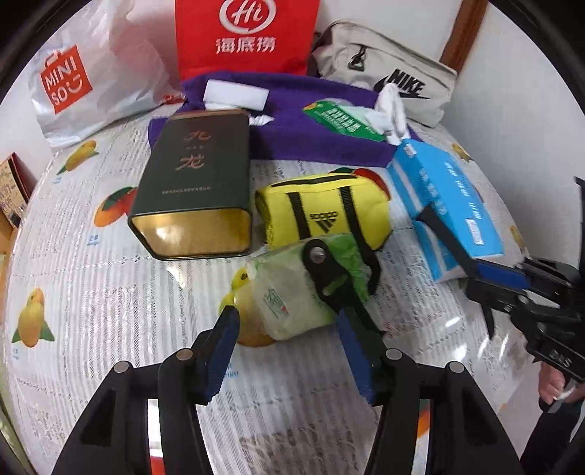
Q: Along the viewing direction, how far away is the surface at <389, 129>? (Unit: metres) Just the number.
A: 0.248
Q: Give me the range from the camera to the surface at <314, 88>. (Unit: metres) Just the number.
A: 0.321
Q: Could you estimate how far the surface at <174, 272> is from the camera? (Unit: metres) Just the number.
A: 0.159
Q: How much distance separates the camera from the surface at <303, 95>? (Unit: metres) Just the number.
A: 0.321
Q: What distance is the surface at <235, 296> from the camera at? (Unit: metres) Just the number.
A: 0.157
